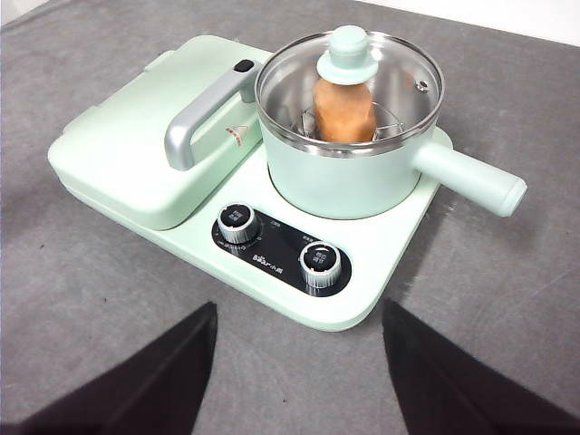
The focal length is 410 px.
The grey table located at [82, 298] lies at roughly 40.5 cm from the camera.
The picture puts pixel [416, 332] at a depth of 9.7 cm.
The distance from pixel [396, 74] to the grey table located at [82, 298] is 37.0 cm.
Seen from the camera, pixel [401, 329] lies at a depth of 10.0 cm.
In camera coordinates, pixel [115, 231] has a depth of 45.2 cm.
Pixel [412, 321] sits 10.4 cm from the camera.
